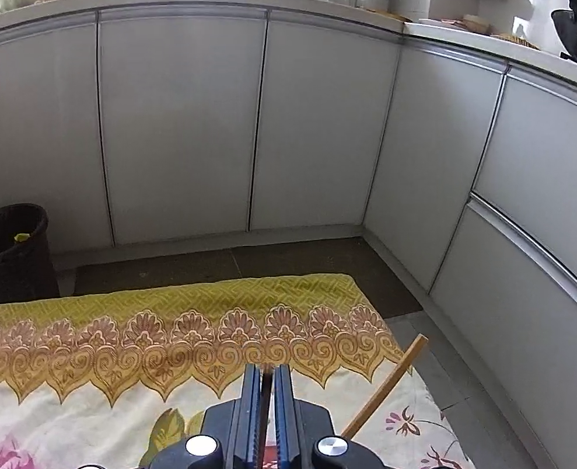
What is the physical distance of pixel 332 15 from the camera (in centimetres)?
81.3

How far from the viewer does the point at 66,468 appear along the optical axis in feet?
0.80

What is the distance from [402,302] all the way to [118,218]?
861mm

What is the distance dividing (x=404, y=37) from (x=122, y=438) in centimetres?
111.9

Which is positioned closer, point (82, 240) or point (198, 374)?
point (198, 374)

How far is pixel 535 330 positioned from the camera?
606mm

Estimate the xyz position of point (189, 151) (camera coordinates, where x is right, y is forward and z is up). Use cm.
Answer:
(-25.2, 89.5, 22.0)

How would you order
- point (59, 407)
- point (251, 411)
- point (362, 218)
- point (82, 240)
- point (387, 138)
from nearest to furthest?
point (251, 411) → point (59, 407) → point (82, 240) → point (387, 138) → point (362, 218)

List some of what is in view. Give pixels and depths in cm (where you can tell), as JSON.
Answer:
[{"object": "thin wooden chopstick", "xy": [383, 391], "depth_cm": 21.5}, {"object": "floral cloth", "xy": [65, 419], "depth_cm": 28.8}, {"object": "dark bin", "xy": [4, 251]}]

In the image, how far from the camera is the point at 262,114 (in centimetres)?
91.3

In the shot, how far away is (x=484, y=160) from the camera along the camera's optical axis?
2.383ft

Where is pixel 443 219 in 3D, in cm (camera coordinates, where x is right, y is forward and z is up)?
(40.2, 87.7, 4.8)

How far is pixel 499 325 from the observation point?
2.316ft

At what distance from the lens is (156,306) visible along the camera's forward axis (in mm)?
444

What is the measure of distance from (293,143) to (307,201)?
0.20 metres

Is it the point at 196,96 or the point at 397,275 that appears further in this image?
the point at 397,275

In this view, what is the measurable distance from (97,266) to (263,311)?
749mm

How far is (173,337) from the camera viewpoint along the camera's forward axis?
0.42 m
